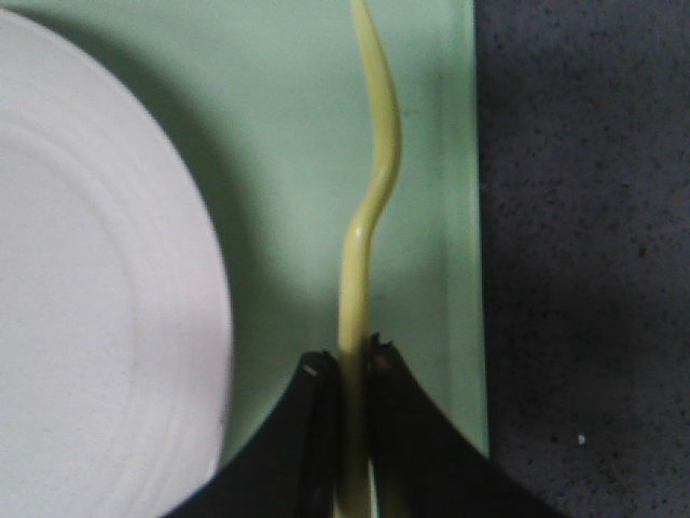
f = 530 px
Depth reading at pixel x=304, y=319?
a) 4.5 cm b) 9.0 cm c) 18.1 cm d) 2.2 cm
c
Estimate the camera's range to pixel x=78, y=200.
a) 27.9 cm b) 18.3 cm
b
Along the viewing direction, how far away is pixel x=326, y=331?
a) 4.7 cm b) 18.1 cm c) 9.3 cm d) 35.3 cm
b
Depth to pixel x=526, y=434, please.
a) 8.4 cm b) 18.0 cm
b
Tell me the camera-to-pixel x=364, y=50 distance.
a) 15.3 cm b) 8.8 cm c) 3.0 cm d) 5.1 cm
a
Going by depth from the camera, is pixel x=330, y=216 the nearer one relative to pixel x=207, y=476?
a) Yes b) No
b
